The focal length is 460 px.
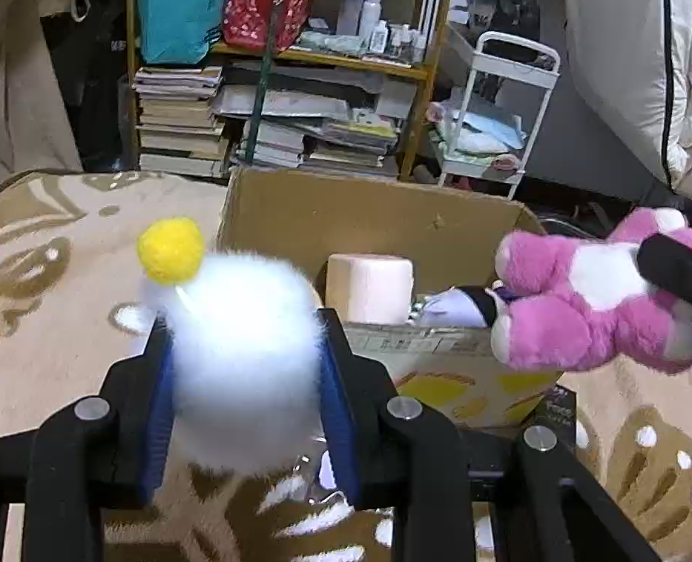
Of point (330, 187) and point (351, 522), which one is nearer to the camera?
point (351, 522)

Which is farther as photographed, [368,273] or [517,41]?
[517,41]

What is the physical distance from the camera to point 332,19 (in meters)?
0.97

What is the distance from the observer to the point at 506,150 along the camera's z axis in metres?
0.92

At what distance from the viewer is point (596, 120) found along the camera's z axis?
50.65 inches

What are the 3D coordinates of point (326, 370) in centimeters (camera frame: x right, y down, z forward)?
(-0.4, 2.1, 10.6)

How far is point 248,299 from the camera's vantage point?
115mm

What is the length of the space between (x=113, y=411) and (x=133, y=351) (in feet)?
0.85

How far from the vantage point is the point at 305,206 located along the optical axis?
34.3 cm

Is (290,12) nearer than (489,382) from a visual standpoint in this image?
No

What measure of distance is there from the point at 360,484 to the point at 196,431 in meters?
0.06

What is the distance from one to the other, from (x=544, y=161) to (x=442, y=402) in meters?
1.35

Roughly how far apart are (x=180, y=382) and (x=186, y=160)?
1.03 metres

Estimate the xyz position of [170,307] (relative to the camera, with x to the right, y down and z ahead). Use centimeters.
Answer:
(-4.4, 0.7, 10.9)

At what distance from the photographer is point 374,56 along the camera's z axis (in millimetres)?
935

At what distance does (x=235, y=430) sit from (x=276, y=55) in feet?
3.07

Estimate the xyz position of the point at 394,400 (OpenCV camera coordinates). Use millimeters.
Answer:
(10, 23, 87)

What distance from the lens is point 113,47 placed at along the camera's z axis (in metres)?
0.87

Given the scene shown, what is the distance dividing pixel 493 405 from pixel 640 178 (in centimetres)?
155.6

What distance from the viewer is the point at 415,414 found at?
0.08m

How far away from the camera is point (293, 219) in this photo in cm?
34.8

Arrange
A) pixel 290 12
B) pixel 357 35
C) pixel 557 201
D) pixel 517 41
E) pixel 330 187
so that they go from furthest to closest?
pixel 557 201, pixel 357 35, pixel 290 12, pixel 517 41, pixel 330 187

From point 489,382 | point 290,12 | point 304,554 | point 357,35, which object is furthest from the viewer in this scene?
point 357,35
